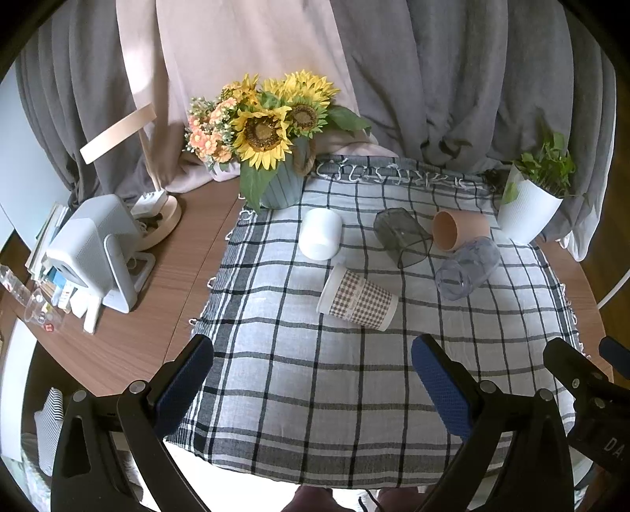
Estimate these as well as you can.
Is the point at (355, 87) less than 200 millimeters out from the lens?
No

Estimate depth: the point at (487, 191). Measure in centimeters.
48.2 centimeters

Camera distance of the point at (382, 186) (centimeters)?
52.0 centimeters

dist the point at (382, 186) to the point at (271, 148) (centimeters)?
30.2 centimeters

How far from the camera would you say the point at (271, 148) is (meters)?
0.315 meters

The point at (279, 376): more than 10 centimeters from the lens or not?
Yes

